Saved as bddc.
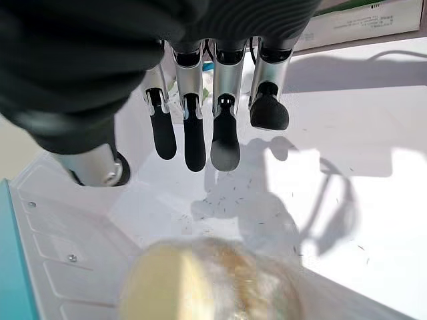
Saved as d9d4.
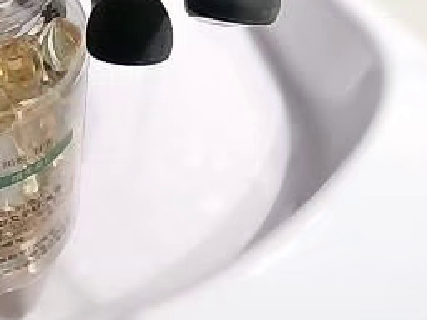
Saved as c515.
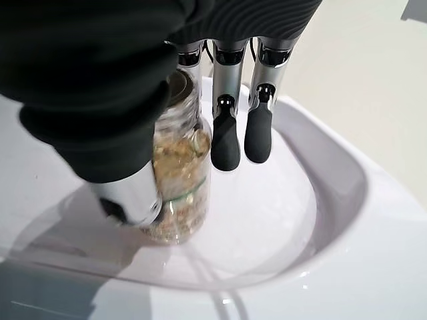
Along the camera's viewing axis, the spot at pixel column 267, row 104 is 11.3 cm out.
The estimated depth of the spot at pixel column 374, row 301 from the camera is 9.7 cm.
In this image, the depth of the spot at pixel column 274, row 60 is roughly 10.1 cm.
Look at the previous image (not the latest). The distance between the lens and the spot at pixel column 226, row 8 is 11.4 cm.
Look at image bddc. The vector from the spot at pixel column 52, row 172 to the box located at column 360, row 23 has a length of 36.1 cm.
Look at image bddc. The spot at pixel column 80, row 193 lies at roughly 24.4 cm from the camera.
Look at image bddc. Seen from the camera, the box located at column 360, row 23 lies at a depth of 20.7 cm.
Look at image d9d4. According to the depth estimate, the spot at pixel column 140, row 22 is 11.4 cm from the camera.
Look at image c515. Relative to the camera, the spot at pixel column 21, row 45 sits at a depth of 3.8 cm.
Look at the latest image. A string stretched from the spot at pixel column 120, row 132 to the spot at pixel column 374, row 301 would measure 13.3 cm.
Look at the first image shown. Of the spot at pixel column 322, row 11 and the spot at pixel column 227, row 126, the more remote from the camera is the spot at pixel column 322, row 11.
